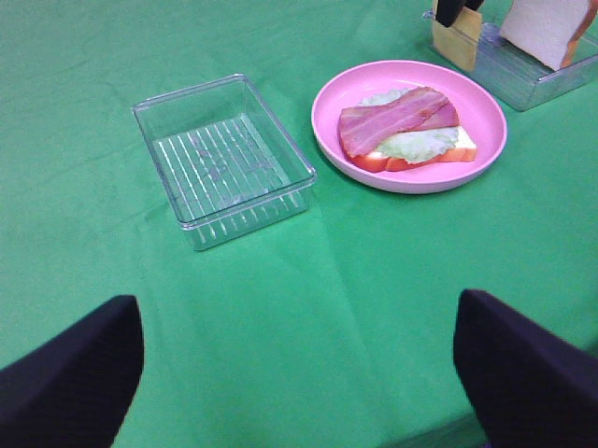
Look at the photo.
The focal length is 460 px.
Prompt: What's farther from the viewpoint: the point at 304,75 or the point at 219,344?
Response: Comparing the point at 219,344 and the point at 304,75, the more distant object is the point at 304,75.

Prompt: Which one is more in the foreground, the point at 393,380 or the point at 495,72?
Response: From the camera's viewpoint, the closer of the point at 393,380 and the point at 495,72 is the point at 393,380.

Prompt: Distance between the point at 495,72 and the point at 393,380 please
(Unit: cm)
Response: In the real scene, the point at 495,72 and the point at 393,380 are separated by 40.4 centimeters, point to point.

Prompt: Depth comparison between the point at 125,116 and the point at 390,369: which is farther?
Response: Of the point at 125,116 and the point at 390,369, the one with the larger depth is the point at 125,116.

